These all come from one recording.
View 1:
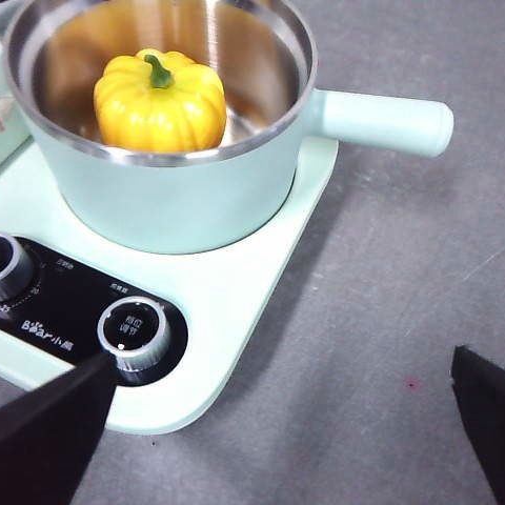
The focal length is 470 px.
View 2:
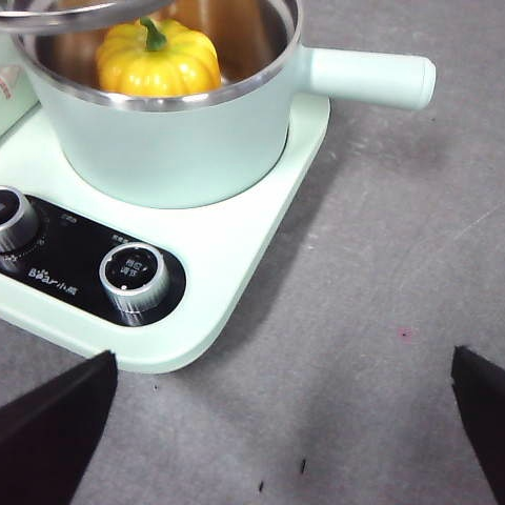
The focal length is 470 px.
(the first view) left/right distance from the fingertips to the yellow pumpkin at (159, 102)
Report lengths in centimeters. 7.2 left
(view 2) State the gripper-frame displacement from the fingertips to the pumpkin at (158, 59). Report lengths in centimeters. 7.7 left, 7.6 up and 20.7 forward
